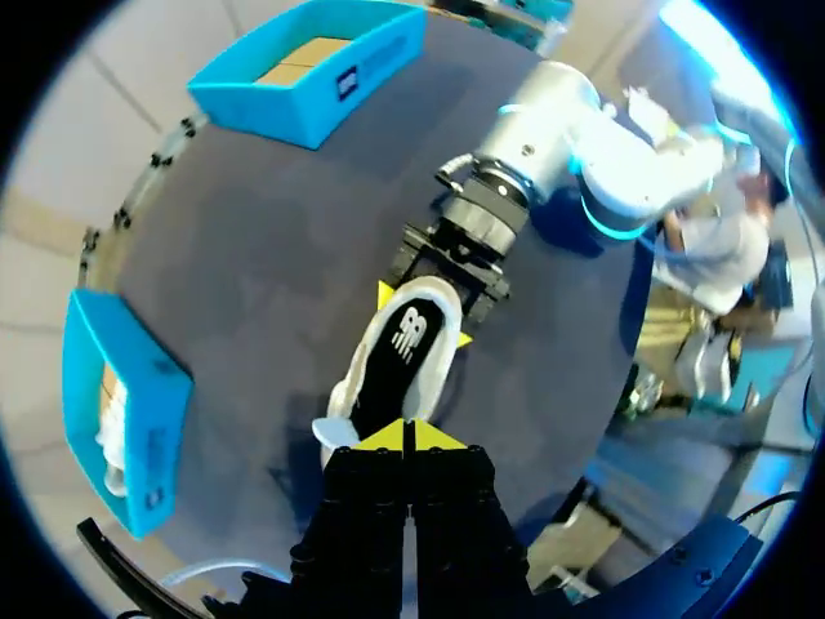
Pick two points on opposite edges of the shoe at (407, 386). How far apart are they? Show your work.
Real span ≈ 8.9 cm
Edge pixels: (355, 356), (436, 403)
Apparent span = sqrt((436 - 355)^2 + (403 - 356)^2) = 94 px
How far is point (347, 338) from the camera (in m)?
0.340
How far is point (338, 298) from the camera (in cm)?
34.4
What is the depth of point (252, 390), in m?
0.326
